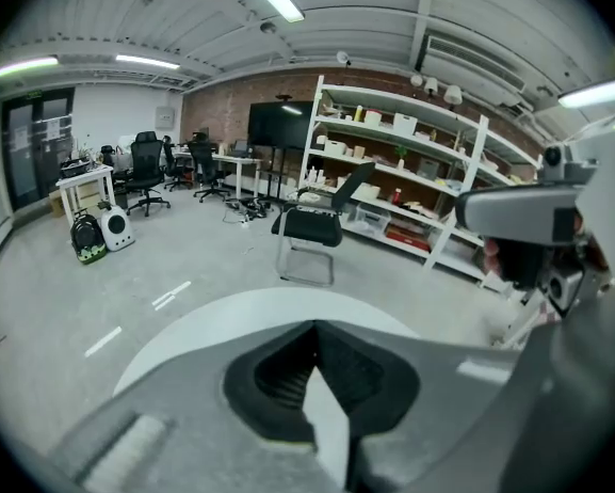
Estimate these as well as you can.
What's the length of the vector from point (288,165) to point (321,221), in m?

2.16 m

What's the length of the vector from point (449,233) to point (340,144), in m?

1.76 m

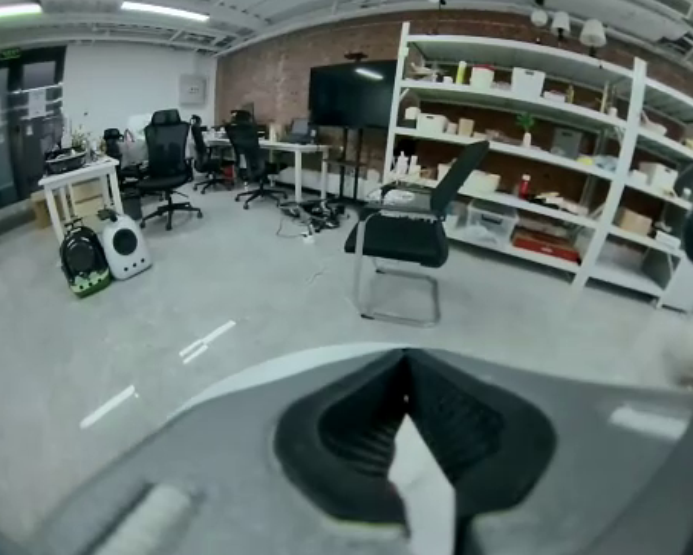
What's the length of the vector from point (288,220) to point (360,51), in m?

2.33 m

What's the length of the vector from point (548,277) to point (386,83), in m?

2.45 m

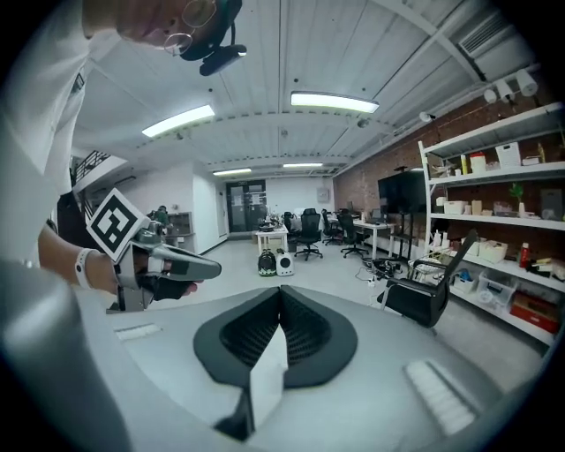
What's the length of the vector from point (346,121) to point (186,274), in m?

3.11 m

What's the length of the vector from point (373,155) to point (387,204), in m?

1.66 m

